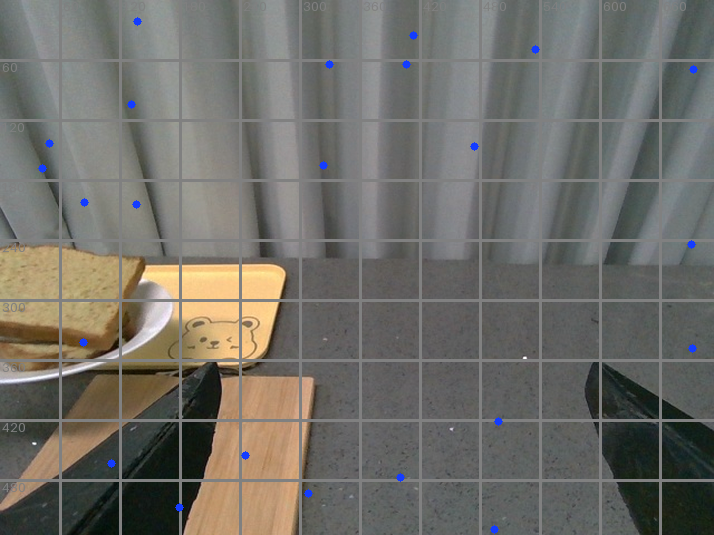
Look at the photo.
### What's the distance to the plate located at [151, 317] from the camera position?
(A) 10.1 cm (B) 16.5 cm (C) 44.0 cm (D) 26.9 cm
(C)

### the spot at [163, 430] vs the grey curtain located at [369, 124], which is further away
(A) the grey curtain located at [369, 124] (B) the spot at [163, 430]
(A)

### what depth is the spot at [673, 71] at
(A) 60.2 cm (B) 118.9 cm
(A)

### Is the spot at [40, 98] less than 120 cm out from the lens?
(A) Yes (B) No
(A)

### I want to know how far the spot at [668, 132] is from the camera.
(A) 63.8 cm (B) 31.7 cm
(A)

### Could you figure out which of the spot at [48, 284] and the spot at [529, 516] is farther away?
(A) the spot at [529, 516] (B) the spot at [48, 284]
(B)

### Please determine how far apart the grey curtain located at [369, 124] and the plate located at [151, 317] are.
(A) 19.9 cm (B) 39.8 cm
(B)

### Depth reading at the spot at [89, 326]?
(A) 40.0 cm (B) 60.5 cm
(A)

